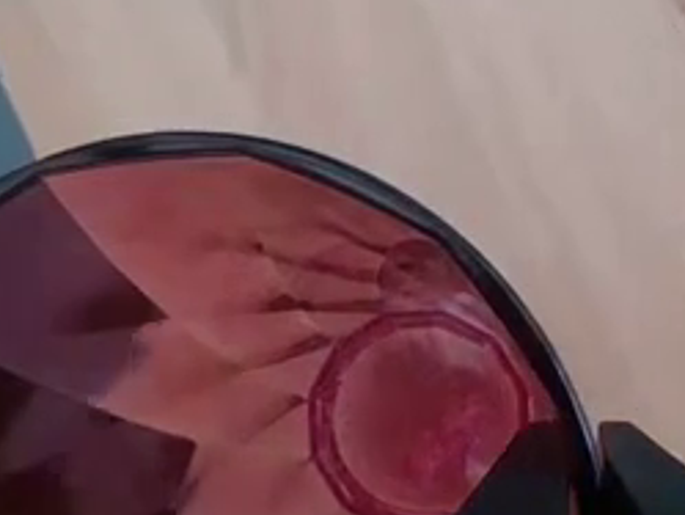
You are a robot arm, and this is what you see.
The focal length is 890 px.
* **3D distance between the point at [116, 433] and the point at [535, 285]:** 5.4 inches
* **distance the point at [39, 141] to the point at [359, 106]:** 4.4 inches
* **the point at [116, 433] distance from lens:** 5.4 inches
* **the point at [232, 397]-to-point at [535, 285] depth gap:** 4.2 inches
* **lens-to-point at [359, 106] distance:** 10.4 inches
